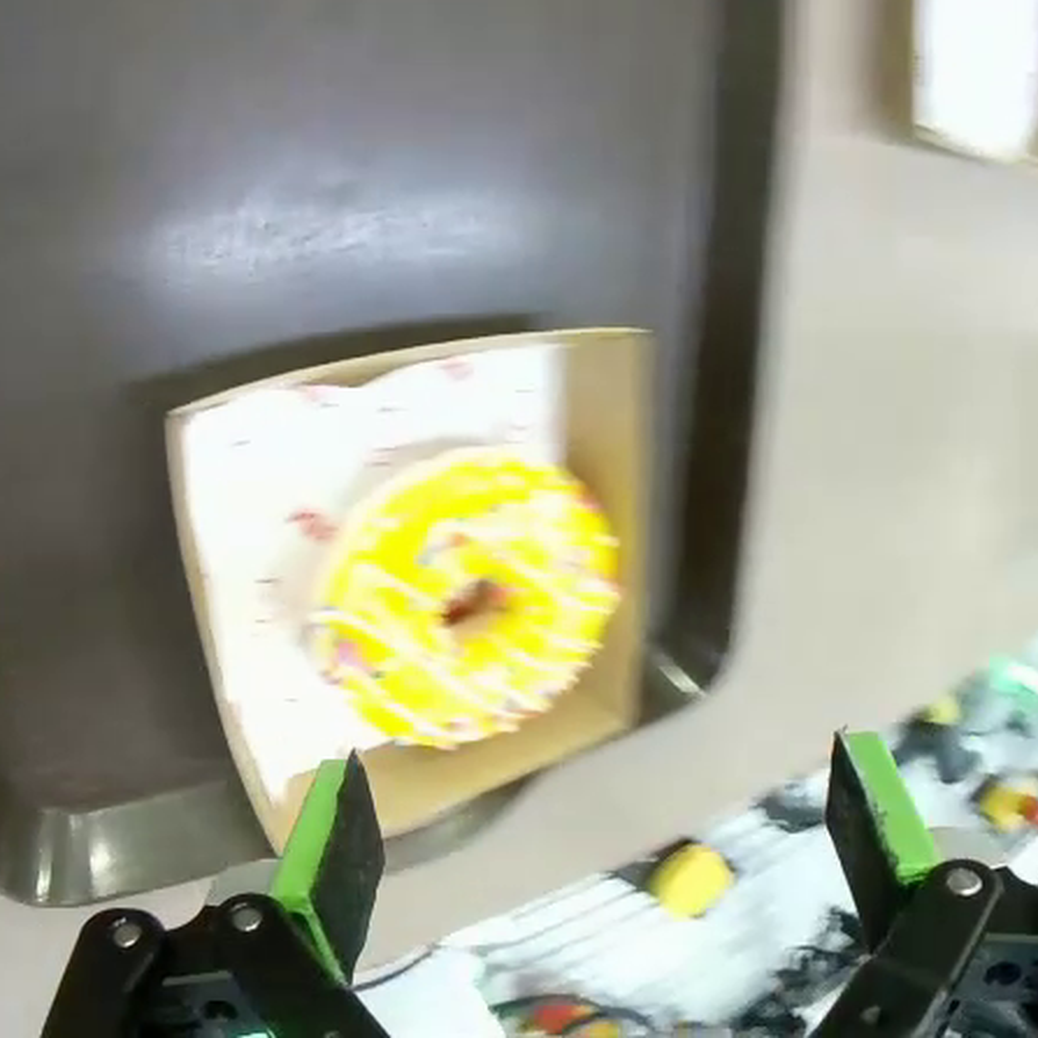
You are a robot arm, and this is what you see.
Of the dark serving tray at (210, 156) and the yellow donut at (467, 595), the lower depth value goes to the dark serving tray.
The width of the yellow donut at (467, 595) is 9cm.
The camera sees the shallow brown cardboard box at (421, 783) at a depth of 26cm.
